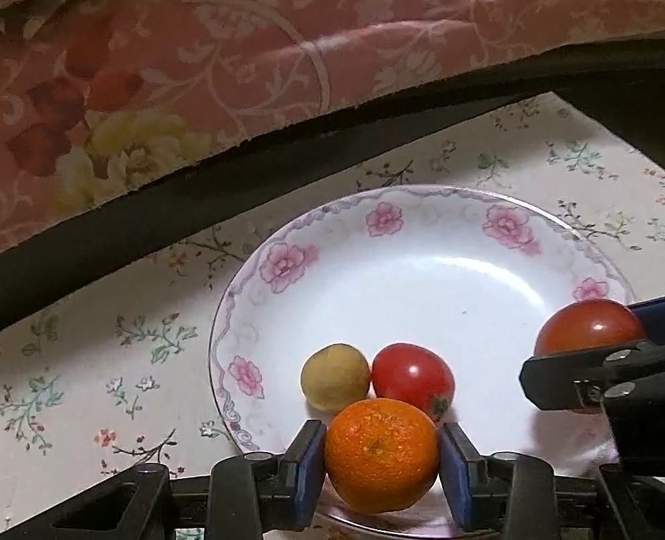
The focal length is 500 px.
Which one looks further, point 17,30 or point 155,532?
point 17,30

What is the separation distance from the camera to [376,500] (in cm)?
12.7

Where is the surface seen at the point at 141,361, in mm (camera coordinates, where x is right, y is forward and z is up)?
(-98, 240, -44)

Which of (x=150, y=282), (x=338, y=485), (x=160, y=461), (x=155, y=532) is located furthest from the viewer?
(x=150, y=282)

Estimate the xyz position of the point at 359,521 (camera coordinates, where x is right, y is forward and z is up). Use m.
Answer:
(0.007, 0.140, -0.077)

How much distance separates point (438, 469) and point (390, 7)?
24.8cm

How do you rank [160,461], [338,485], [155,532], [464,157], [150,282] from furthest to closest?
[464,157] → [150,282] → [160,461] → [338,485] → [155,532]

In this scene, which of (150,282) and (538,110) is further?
(538,110)

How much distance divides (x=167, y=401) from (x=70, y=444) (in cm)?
5.5

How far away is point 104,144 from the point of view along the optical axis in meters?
0.24

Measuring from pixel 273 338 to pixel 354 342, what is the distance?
37 millimetres

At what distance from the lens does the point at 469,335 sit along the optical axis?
0.22m

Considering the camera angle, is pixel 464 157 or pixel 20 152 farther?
pixel 464 157

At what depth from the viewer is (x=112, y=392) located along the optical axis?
0.23m

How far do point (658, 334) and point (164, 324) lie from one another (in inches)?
9.08

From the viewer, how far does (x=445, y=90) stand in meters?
0.30

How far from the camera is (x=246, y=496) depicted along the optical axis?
84 millimetres

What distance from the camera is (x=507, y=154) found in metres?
0.33

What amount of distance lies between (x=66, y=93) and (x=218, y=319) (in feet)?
0.48

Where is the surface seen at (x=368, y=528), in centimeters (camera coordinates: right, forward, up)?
(1.0, 13.8, -7.8)

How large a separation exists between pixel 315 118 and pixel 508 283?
0.14 metres

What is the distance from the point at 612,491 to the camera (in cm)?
7.8

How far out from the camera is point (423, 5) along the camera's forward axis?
10.58 inches
